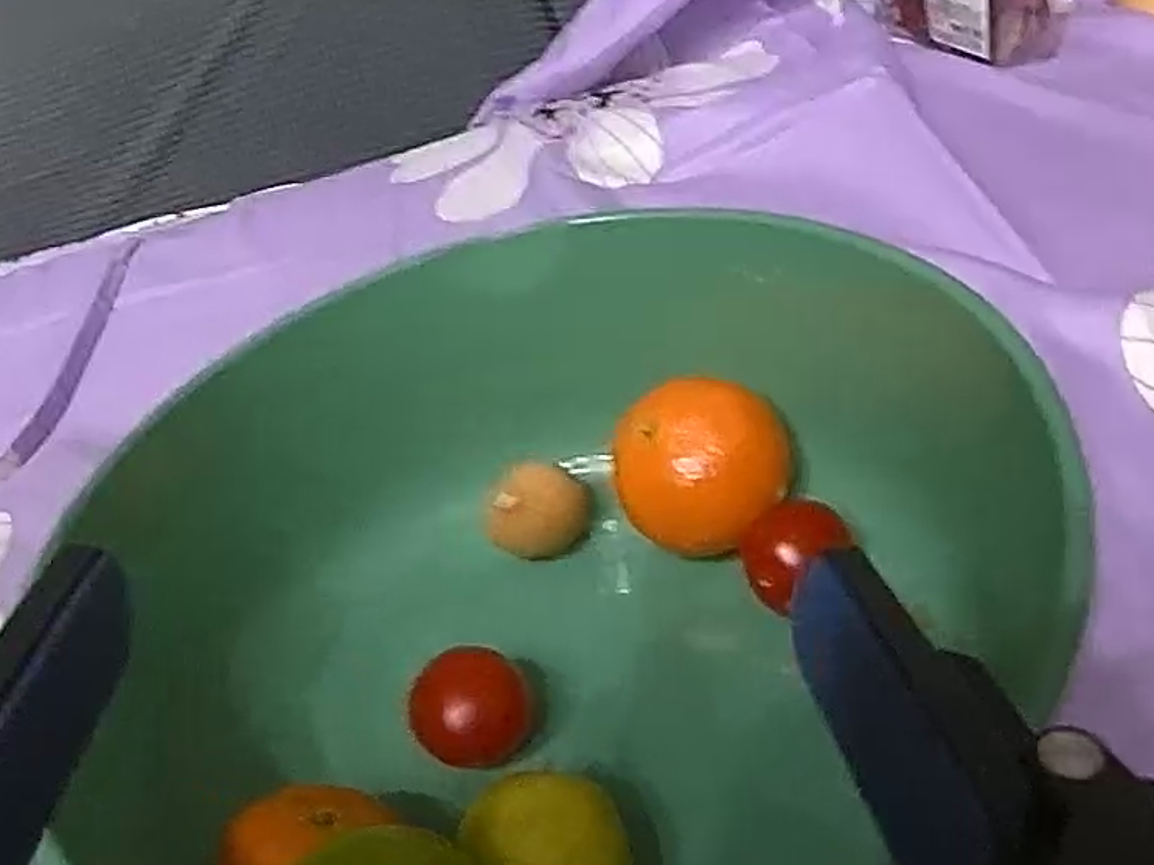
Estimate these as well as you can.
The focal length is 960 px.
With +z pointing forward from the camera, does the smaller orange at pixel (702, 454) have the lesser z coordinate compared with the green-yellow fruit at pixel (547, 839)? no
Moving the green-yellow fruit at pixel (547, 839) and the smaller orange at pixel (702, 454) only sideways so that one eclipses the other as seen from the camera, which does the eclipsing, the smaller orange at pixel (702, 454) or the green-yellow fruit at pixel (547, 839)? the green-yellow fruit
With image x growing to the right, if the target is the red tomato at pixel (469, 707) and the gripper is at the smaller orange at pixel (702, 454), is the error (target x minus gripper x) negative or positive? negative
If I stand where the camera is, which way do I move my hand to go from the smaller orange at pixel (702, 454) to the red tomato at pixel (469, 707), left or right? left
